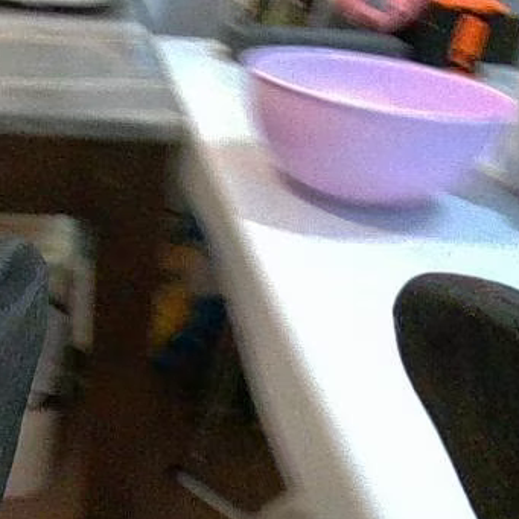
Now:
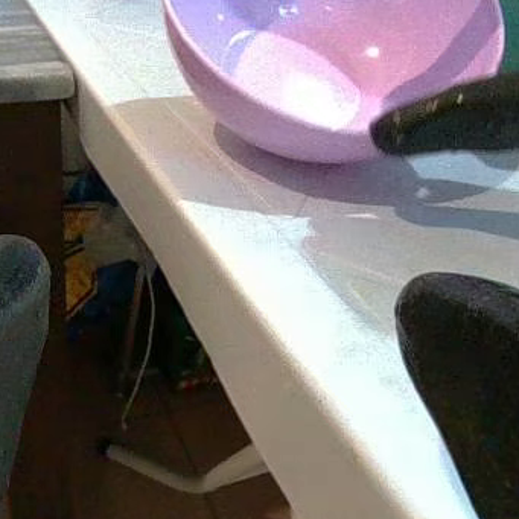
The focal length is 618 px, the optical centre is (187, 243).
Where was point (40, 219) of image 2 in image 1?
[141, 240]
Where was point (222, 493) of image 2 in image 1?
out of view
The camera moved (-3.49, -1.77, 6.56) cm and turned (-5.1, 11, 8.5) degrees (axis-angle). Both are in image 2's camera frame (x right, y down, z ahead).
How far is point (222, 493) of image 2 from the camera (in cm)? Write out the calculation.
In image 1: out of view, so can't triangulate
Estimated depth ~ 96.1 cm
